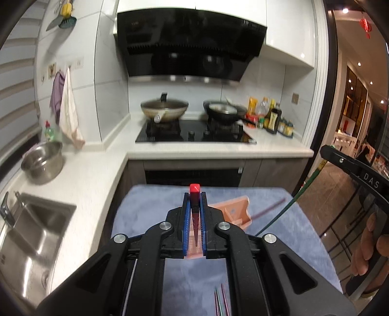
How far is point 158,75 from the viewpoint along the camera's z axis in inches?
38.96

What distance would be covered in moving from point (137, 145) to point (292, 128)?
122.9 cm

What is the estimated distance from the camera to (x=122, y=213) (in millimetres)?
465

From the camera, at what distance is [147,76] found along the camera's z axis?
3.213 feet

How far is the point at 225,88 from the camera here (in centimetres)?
118.5

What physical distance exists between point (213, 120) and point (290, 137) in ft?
2.372

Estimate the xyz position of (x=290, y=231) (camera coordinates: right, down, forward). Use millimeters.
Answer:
(339, 260, 403)

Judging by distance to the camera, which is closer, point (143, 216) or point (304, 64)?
point (143, 216)

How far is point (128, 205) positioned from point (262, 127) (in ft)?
3.913

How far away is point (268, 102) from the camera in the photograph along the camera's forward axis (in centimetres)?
118.9

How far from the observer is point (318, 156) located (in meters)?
1.803

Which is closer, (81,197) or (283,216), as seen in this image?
(81,197)

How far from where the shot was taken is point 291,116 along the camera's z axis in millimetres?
1156

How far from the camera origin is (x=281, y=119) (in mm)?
1186

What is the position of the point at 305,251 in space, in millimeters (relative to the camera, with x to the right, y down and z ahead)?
(368, 312, 318)

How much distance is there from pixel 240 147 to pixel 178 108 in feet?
1.460

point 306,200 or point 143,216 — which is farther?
point 306,200
